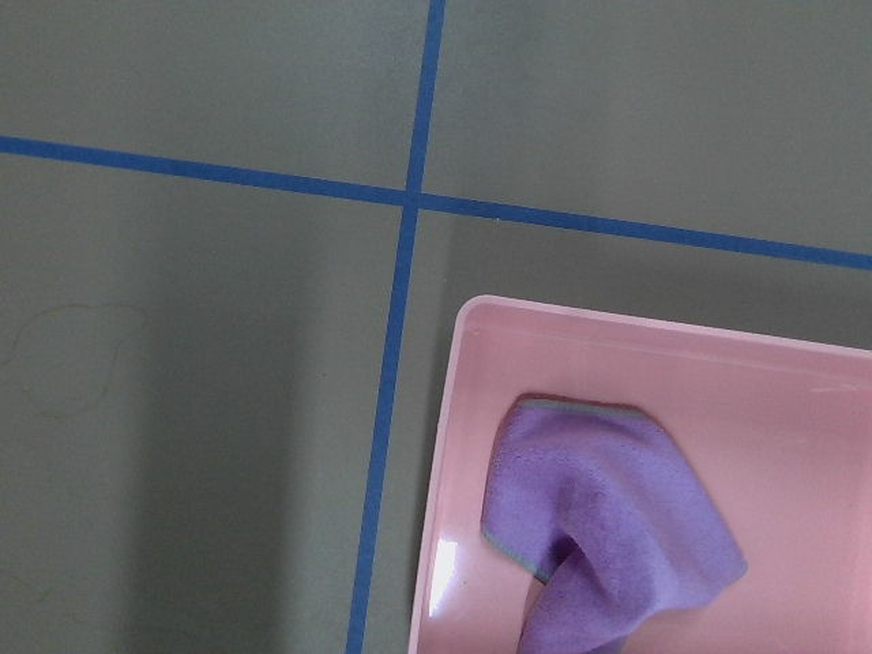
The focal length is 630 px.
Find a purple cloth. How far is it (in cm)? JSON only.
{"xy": [597, 504], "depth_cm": 34.9}
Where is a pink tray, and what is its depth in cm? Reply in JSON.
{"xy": [767, 414], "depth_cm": 41.4}
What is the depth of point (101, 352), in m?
0.39
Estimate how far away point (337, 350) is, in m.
0.40
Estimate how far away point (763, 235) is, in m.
0.42
